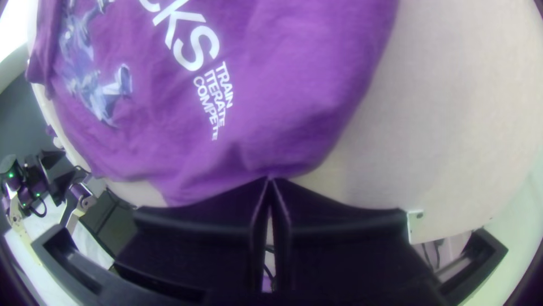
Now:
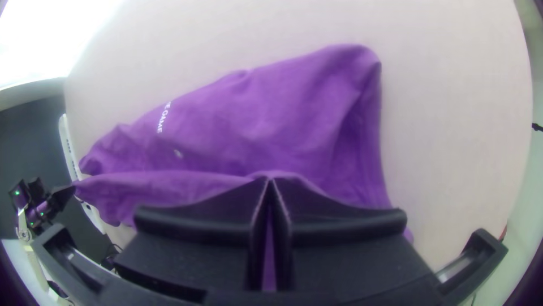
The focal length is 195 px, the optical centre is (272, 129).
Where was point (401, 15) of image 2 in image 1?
out of view
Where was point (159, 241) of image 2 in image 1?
on the gripper
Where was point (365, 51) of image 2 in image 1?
out of view
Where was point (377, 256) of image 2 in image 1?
on the gripper
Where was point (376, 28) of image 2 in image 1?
out of view
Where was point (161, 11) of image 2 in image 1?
out of view
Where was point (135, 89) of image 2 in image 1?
out of view
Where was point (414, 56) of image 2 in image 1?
out of view
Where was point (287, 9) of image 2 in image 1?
out of view
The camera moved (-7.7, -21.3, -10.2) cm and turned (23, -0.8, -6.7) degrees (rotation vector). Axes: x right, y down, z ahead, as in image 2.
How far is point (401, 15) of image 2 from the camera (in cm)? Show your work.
Match in image 1: out of view, so can't triangulate
Estimated depth ~ 11.9 cm
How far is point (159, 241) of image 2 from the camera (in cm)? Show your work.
Match in image 1: it moves with the camera, so can't triangulate
Estimated depth ~ 3.8 cm
